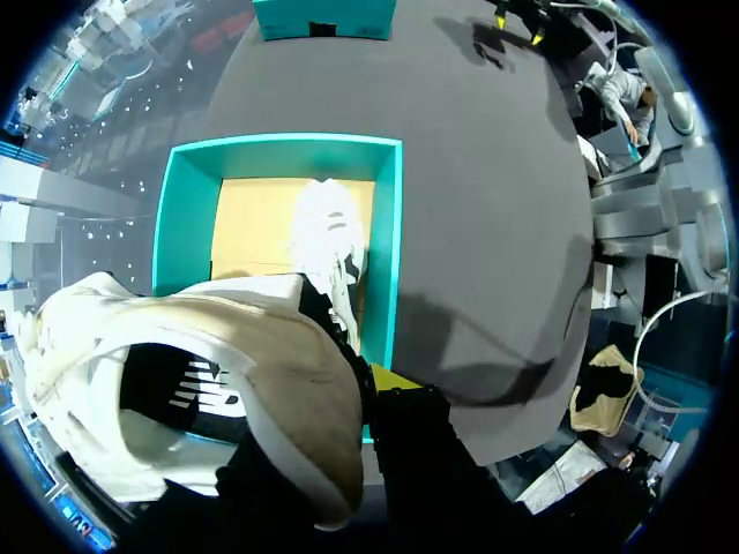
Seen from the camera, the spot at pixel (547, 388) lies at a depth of 0.439 m.
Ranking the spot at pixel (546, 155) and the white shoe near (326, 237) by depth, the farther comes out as the spot at pixel (546, 155).
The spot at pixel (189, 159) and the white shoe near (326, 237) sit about 0.231 m from each other.
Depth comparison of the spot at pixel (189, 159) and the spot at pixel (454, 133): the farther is the spot at pixel (454, 133).
